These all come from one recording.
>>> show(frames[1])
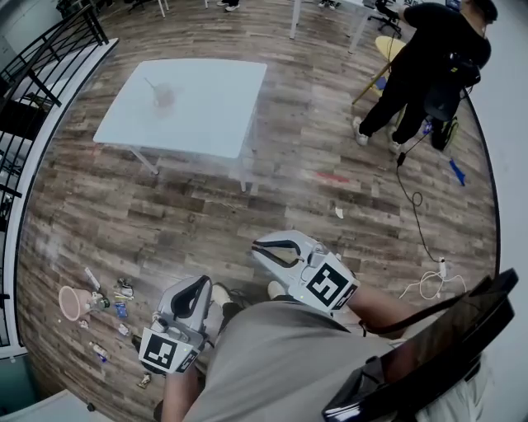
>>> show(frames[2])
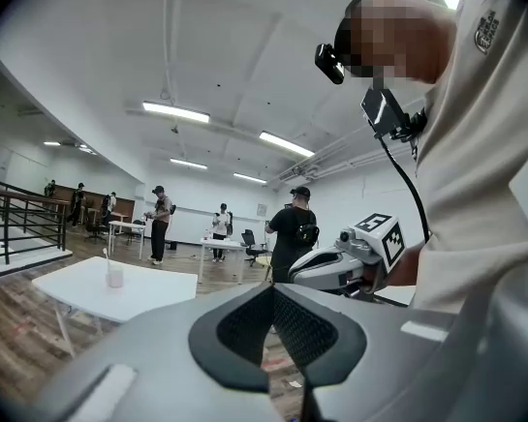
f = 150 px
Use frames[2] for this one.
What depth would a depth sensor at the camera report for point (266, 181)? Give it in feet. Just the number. 17.5
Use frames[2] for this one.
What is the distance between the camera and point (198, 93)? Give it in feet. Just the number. 7.8
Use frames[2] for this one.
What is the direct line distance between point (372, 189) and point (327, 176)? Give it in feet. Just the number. 5.0
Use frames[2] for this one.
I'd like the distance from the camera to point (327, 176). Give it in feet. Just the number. 13.3
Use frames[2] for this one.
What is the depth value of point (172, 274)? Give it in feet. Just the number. 2.9
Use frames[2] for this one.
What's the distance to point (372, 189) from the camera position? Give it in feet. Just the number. 8.9
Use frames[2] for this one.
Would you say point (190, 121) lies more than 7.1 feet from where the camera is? Yes.
